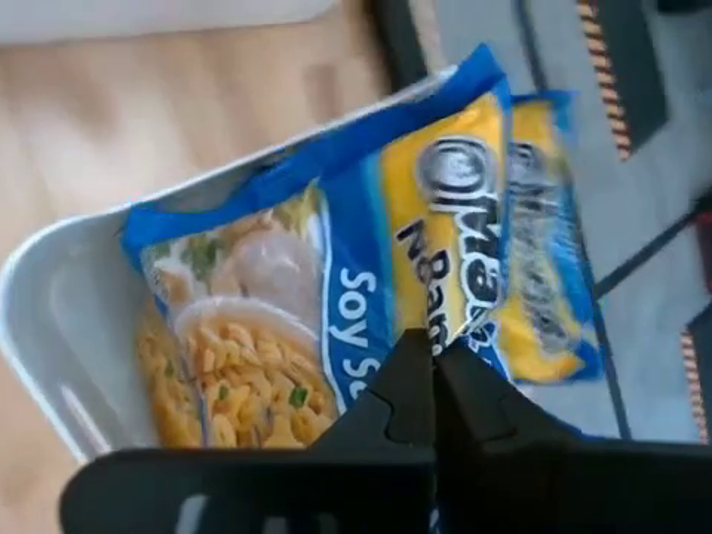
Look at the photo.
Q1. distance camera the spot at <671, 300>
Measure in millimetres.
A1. 1957 millimetres

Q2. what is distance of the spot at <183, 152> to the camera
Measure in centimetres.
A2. 21.3 centimetres

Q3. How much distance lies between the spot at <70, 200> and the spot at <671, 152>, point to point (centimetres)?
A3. 231.4 centimetres

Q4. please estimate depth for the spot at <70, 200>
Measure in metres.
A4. 0.189 metres

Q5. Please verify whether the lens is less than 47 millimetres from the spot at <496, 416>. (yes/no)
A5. No

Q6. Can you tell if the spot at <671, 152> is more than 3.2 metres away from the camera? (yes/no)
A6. No

